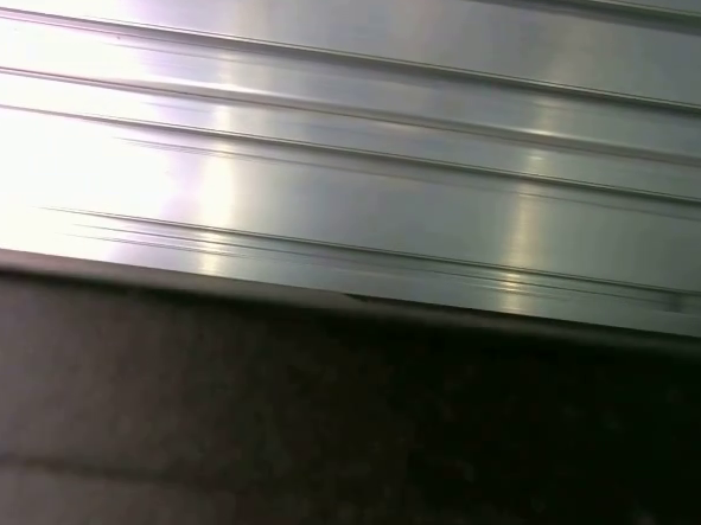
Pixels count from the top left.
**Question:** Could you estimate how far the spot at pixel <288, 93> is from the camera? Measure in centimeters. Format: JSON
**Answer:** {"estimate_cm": 18.5}

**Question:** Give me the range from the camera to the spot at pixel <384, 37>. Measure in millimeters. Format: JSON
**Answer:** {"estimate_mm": 186}

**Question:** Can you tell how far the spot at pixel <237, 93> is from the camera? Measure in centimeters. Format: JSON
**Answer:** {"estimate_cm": 18.6}

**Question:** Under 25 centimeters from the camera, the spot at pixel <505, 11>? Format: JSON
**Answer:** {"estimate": true}

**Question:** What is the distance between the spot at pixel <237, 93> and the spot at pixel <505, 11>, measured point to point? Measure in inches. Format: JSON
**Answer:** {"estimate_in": 4.3}

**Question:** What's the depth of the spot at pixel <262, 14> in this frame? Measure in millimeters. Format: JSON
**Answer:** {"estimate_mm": 186}

